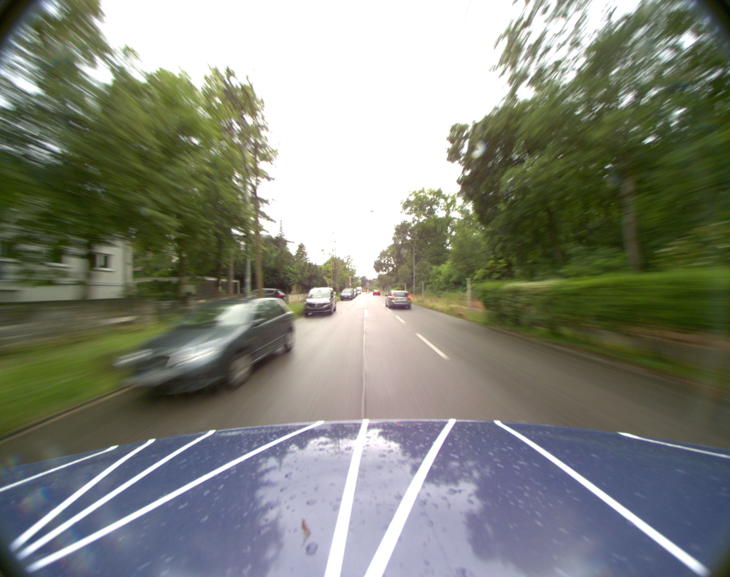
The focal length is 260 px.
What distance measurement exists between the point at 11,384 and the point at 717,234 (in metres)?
17.3

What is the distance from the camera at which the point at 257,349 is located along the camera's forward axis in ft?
16.1

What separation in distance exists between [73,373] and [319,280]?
3558 centimetres

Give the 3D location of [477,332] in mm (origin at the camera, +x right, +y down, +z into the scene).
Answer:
(4318, 1568, 9935)

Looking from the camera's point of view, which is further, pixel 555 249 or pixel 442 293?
pixel 442 293

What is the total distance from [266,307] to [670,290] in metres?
7.51

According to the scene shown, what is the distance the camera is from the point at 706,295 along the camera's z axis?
12.3 feet

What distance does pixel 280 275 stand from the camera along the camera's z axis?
1036 inches

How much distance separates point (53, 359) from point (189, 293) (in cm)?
1748

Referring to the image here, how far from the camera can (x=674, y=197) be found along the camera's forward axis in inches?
401

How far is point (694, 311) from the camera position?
391cm

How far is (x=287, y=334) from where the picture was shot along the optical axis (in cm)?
683

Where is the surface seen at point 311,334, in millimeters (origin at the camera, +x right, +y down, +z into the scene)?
(-2155, 1661, 10000)

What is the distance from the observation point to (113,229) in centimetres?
966

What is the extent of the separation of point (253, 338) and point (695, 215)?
25120mm

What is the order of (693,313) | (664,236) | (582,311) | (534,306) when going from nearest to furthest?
1. (693,313)
2. (582,311)
3. (534,306)
4. (664,236)

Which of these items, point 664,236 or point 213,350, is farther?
point 664,236

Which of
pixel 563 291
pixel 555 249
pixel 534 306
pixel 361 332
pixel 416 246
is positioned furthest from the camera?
pixel 416 246

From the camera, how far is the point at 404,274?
3619cm

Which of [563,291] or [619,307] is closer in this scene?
[619,307]

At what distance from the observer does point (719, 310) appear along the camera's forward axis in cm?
362

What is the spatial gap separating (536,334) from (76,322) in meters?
13.9

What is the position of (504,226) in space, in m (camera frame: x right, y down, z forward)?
(9.17, -4.31, 16.99)
